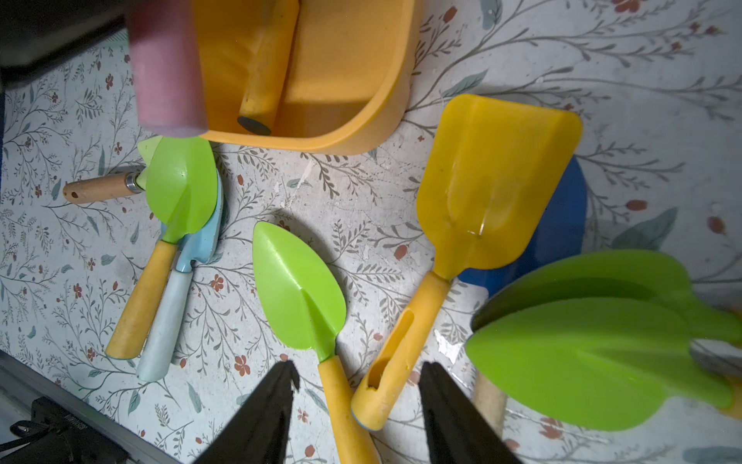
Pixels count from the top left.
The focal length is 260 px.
For a robot that picked up the yellow shovel seen at (493, 180), which way would it carry it to reach the green shovel seen at (298, 289), left or right in the frame?
A. left B. right
=> A. left
Should the gripper go down or up in the frame to widen its gap from the yellow shovel seen at (493, 180)?
A. down B. up
=> A. down
To bring the yellow shovel seen at (493, 180) over to the green shovel seen at (298, 289), does the robot need to move it down or up in the image?
A. up B. down
=> B. down
